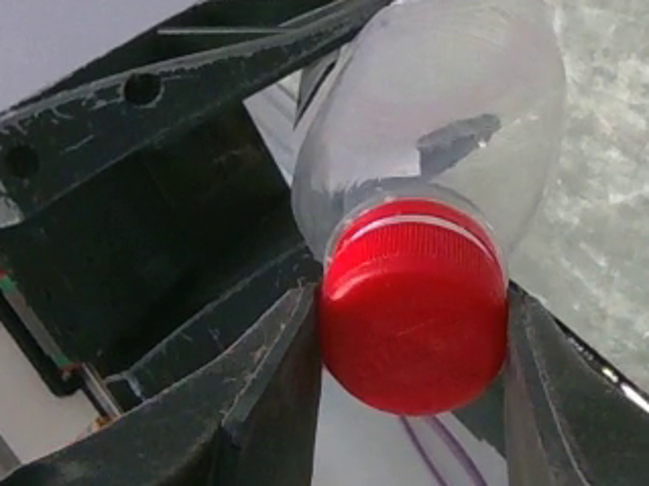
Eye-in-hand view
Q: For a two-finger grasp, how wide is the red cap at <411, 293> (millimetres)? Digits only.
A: 28
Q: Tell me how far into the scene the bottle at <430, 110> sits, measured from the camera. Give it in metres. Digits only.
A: 0.192
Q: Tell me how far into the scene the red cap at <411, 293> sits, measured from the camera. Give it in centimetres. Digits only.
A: 13.3
